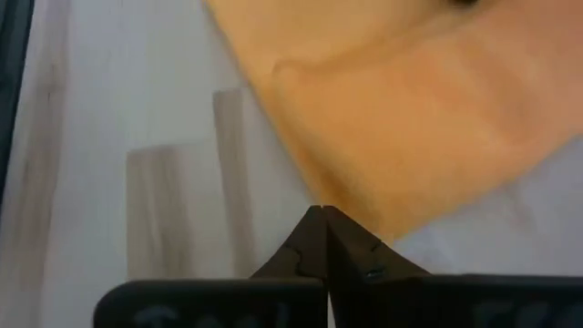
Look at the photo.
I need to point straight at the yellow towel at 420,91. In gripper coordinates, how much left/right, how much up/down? 5.1 cm to the right; 3.9 cm up
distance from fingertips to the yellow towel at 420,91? ~8.1 cm
